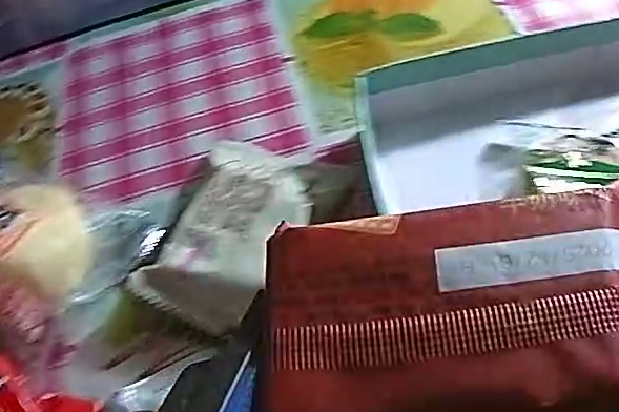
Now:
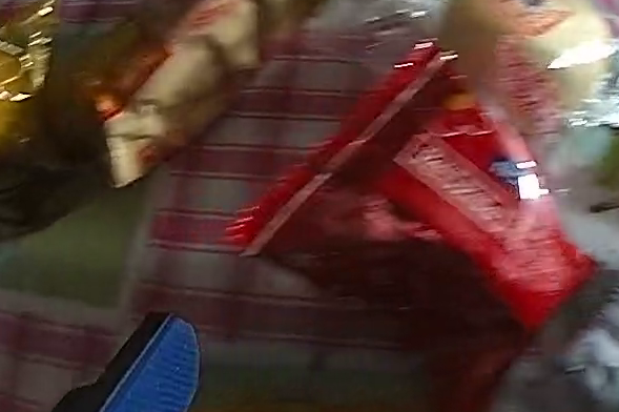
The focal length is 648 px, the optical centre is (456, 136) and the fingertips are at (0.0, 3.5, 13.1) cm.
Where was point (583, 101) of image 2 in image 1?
[67, 286]
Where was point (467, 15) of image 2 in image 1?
out of view
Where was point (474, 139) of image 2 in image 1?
out of view
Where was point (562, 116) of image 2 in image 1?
[50, 305]
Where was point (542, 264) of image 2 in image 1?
out of view
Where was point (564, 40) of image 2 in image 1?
[33, 246]
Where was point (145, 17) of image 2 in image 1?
out of view
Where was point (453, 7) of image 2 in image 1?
out of view
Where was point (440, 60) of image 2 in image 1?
out of view
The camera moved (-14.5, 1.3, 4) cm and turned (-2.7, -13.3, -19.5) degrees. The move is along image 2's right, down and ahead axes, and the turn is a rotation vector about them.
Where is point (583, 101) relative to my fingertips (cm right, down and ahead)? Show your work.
Same point in image 1: (67, 286)
Lens distortion: too large to triangulate
Estimated depth: about 19.3 cm
Right of the camera = (x - centre x) * depth / focal length = (583 - 456) * 19.3 / 648 = 3.8 cm
Down from the camera = (y - centre y) * depth / focal length = (101 - 136) * 19.3 / 648 = -1.0 cm
From the fingertips = (right, down, depth) - fingertips = (3.8, -1.0, 19.3) - (0.0, 3.5, 13.1) = (3.8, -4.5, 6.2) cm
Would the fingertips close on that exact spot? no
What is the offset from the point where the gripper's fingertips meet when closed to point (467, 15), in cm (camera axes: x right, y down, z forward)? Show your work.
Same point in image 1: out of view, so can't triangulate
Estimated depth: about 18.9 cm
Right of the camera = (x - centre x) * depth / focal length = (467 - 456) * 18.9 / 648 = 0.3 cm
Down from the camera = (y - centre y) * depth / focal length = (15 - 136) * 18.9 / 648 = -3.5 cm
From the fingertips = (right, down, depth) - fingertips = (0.3, -3.5, 18.9) - (0.0, 3.5, 13.1) = (0.3, -7.0, 5.8) cm
Would the fingertips close on that exact spot? no
